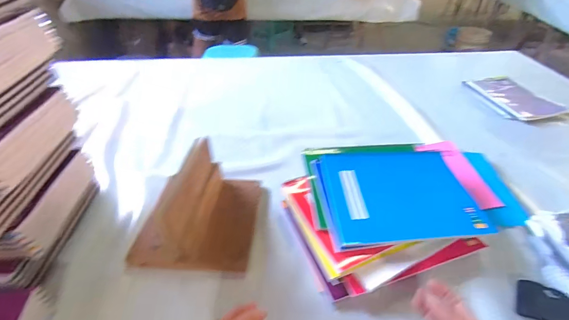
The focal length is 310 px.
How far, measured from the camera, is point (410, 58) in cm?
110.9

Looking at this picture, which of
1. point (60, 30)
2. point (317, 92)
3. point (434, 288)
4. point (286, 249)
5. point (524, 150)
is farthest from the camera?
point (60, 30)

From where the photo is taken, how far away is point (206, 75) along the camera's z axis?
1061 millimetres

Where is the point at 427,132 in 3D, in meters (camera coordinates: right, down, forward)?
(0.364, -0.070, 0.787)

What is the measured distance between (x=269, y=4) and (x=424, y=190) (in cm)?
194.3

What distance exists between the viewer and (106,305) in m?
0.45

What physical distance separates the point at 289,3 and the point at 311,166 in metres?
1.86

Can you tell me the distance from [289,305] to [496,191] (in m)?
0.47

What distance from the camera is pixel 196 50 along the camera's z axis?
214.8 cm

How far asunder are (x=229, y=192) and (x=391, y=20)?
1889mm

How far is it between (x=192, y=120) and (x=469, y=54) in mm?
997

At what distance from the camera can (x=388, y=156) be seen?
63.6cm

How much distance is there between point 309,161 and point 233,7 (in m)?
1.77

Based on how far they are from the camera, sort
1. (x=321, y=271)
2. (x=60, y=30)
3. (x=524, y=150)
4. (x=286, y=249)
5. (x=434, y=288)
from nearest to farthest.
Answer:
(x=434, y=288) < (x=321, y=271) < (x=286, y=249) < (x=524, y=150) < (x=60, y=30)

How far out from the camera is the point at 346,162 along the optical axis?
2.001 feet

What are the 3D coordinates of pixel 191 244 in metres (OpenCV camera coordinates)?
(-0.148, 0.133, 0.491)

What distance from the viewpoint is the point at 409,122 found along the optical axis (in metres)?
0.83

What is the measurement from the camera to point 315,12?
211.7 centimetres

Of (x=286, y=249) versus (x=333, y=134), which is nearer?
(x=286, y=249)

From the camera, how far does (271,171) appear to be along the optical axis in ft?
2.24

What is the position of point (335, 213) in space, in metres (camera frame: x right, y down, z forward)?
(0.087, 0.091, 0.526)

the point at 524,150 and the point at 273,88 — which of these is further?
the point at 273,88

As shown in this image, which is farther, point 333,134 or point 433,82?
point 433,82
